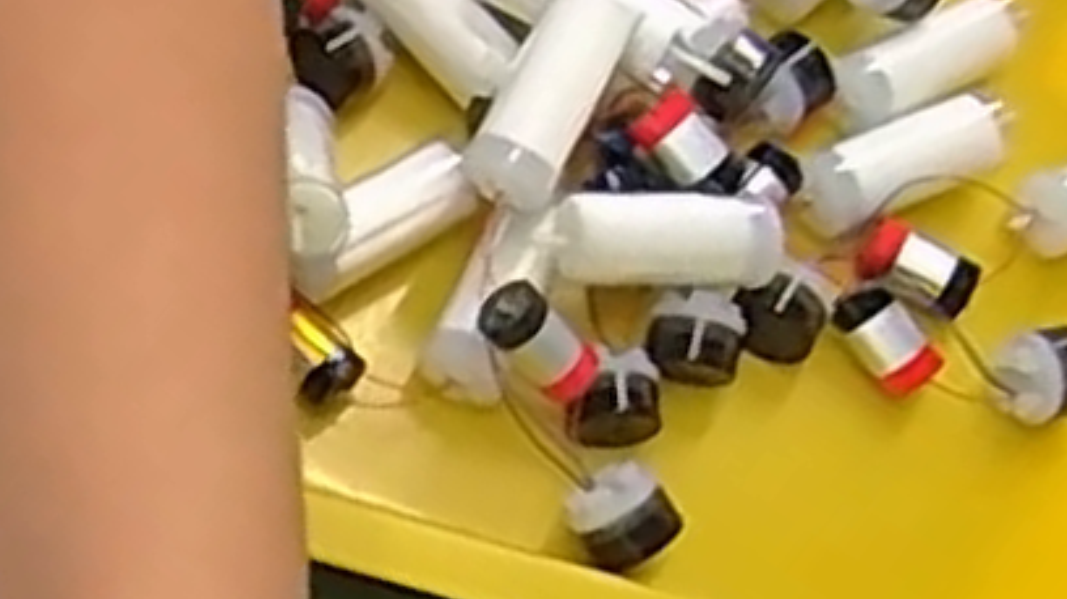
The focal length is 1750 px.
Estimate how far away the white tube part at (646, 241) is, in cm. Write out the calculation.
Edges: (538, 240), (785, 244)
True size ≈ 5.5 cm
Size in the image = sqrt((785 - 538)^2 + (244 - 240)^2) = 247 px
Distance from the camera = focal length * true size / size in the image = 1750 * 5.5 / 247 = 39.0 cm
